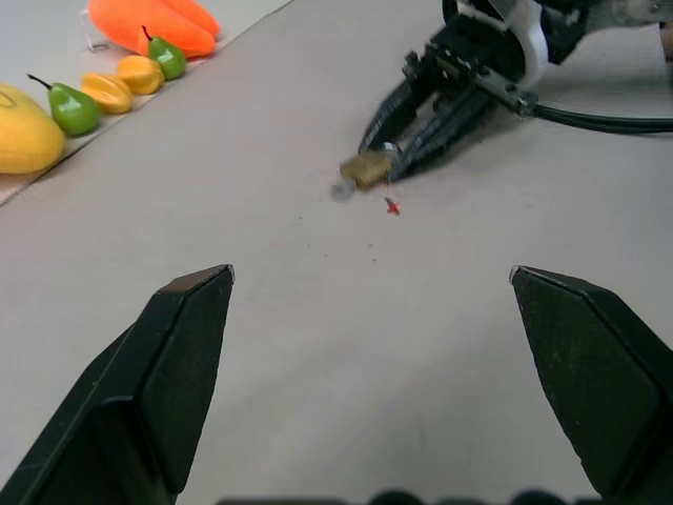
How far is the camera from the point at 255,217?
9.12 inches

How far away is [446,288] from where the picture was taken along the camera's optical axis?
196 millimetres

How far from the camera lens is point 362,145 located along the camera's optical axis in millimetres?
262

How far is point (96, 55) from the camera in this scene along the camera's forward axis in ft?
1.243

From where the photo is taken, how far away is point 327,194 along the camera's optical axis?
242 mm

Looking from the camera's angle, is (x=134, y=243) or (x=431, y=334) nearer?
(x=431, y=334)

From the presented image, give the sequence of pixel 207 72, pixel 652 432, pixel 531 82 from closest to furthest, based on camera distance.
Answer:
pixel 652 432, pixel 531 82, pixel 207 72

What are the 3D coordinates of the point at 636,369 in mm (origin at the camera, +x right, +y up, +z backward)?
(45, -18, -62)

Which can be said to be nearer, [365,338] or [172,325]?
[172,325]

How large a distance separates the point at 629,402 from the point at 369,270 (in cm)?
14.5

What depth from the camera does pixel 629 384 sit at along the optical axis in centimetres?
6.4

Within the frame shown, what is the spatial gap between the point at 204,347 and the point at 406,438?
10.0cm

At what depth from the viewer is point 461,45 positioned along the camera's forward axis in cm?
25.1

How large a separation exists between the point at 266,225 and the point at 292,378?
0.297 feet

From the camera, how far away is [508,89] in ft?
0.781

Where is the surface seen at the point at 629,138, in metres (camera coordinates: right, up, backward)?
(0.194, 0.076, -0.272)

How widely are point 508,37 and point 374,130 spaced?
0.096 metres

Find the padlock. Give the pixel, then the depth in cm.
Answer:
(367,167), 24.7 cm
